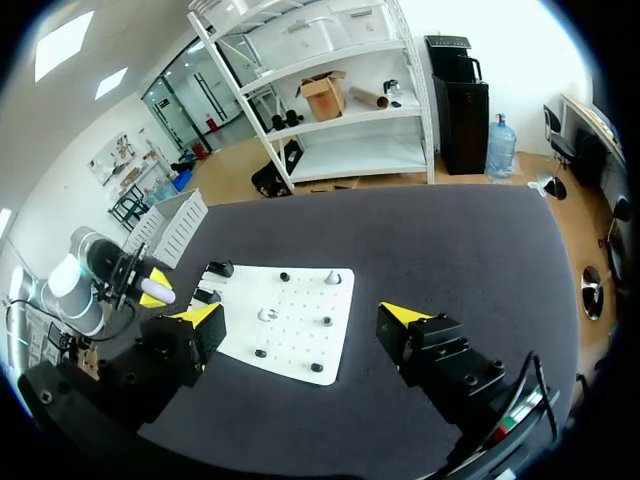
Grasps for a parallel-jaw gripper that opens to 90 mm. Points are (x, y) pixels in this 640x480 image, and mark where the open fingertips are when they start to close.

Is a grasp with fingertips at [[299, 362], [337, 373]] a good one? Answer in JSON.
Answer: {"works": true}

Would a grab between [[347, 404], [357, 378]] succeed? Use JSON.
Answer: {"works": false, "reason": "misses"}

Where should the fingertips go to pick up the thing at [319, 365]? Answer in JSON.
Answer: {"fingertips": [[313, 380], [322, 355]]}

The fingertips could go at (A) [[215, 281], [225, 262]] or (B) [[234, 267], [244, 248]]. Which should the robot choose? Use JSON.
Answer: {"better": "A", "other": "finger_hits_object"}

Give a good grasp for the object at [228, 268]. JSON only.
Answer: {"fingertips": [[219, 288], [229, 256]]}

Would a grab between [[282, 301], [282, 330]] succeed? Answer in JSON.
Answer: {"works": false, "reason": "misses"}

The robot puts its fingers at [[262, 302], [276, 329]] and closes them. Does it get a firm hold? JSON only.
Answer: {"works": true}

